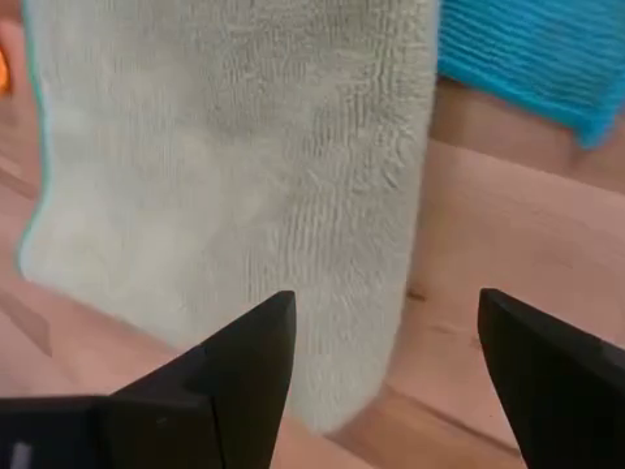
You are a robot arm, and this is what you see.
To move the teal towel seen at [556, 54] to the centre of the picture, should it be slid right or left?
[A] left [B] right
A

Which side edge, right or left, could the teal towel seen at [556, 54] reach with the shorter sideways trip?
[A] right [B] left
A

